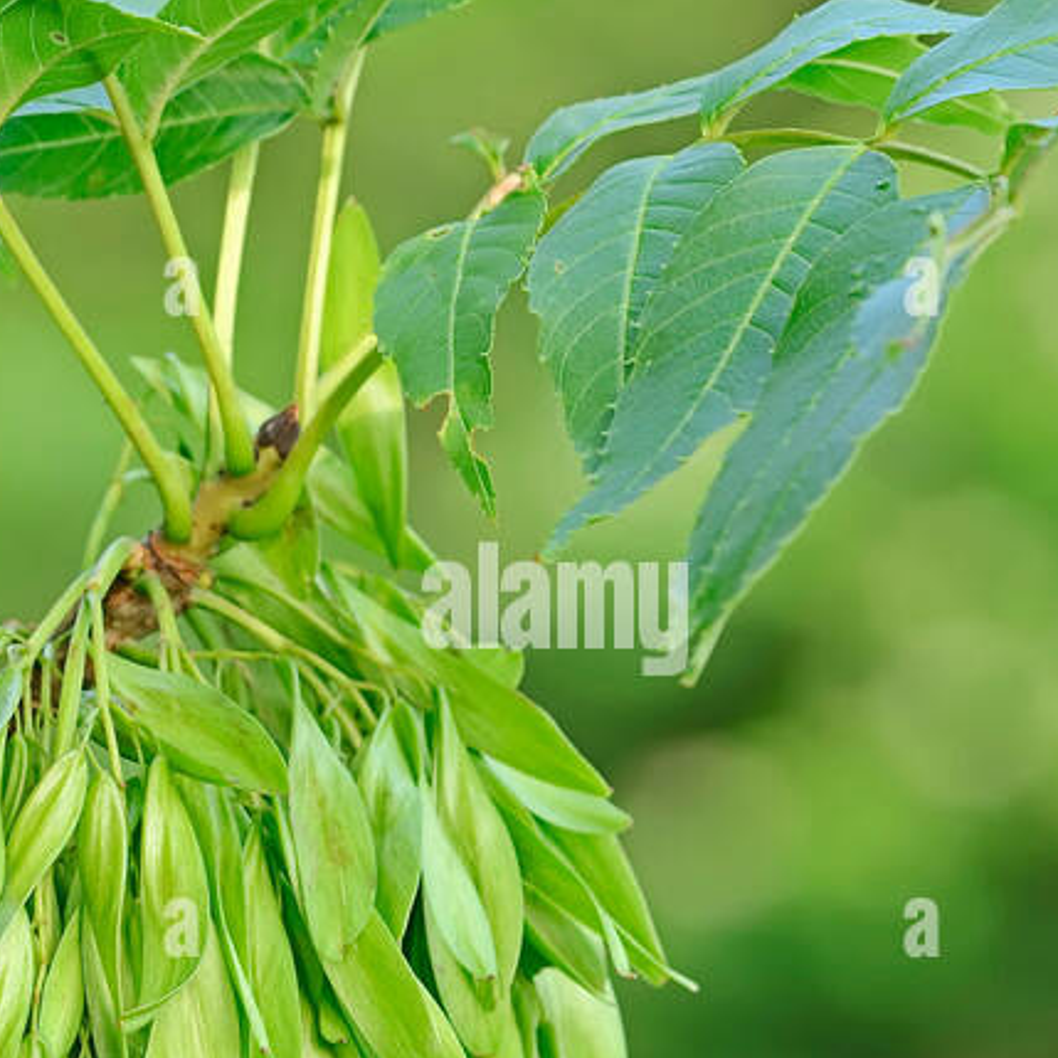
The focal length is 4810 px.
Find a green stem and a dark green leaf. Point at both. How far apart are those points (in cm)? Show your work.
Green stem: at (245, 171), depth: about 57.0 cm
Dark green leaf: at (726, 311), depth: about 49.5 cm
Gap across the image: about 5.9 cm
Depth gap = 57.0 - 49.5 = 7.5 cm
Total distance = sqrt(gap across the image^2 + depth gap^2) = sqrt(5.9^2 + 7.5^2) = 9.5 cm
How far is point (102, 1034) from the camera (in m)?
0.53
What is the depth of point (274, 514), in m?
0.55
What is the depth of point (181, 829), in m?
0.53
